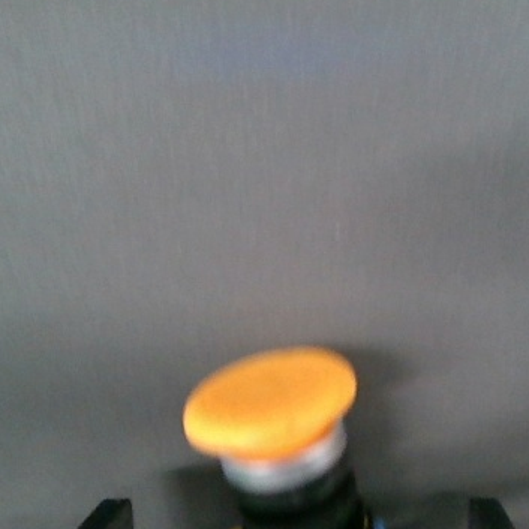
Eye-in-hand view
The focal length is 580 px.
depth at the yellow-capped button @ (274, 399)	13.2 cm
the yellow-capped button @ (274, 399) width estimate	4.0 cm
